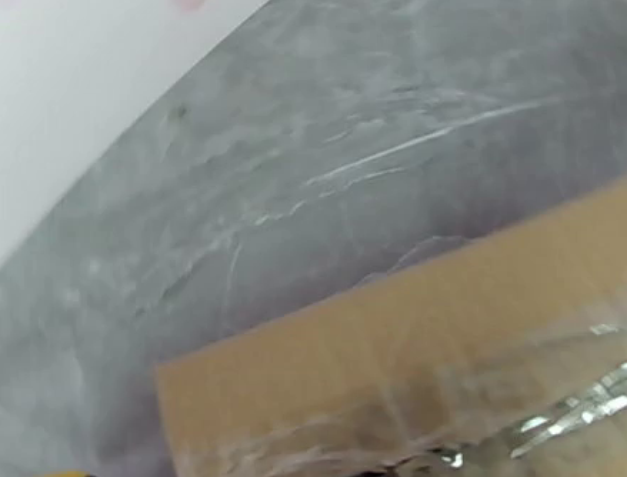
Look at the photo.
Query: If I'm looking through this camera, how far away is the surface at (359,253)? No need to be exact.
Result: approximately 42 centimetres
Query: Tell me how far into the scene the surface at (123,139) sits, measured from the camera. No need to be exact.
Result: approximately 55 centimetres
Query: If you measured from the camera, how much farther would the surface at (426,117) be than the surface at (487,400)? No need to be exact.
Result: approximately 29 centimetres
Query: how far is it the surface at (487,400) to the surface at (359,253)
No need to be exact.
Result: approximately 24 centimetres
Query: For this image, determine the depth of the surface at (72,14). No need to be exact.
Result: approximately 45 centimetres
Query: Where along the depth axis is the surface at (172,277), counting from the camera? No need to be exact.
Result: approximately 44 centimetres
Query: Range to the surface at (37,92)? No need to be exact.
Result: approximately 46 centimetres
